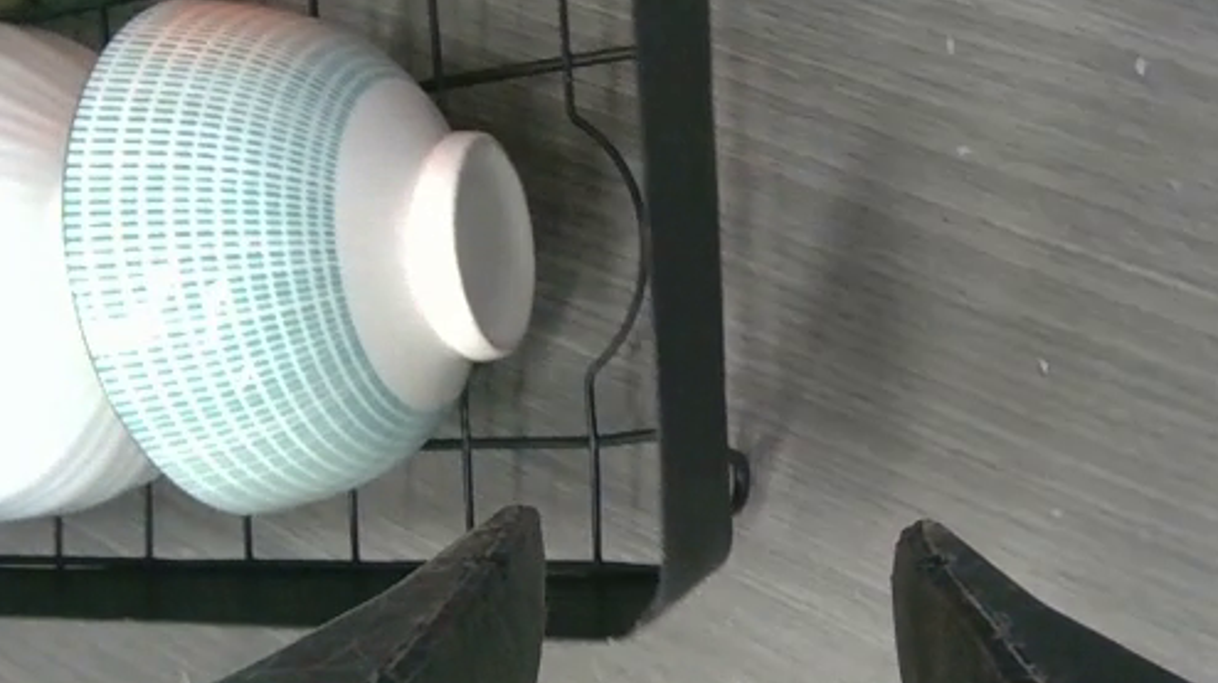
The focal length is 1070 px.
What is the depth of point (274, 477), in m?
0.212
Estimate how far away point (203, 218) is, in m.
0.186
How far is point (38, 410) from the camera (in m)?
0.220
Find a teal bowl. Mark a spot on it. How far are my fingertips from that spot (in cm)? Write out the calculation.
Where the fingertips would meet: pixel (715, 543), depth ≈ 14.9 cm
Teal bowl: pixel (294, 225), depth ≈ 19.2 cm
Forward = object depth − fingertip depth = 19.2 − 14.9 = 4.3 cm
Right of the fingertips ≈ -7.7 cm
Down from the fingertips ≈ -5.2 cm
Distance = √(forward² + right² + down²) = √(4.3² + (-7.7)² + (-5.2)²) = 10.2 cm
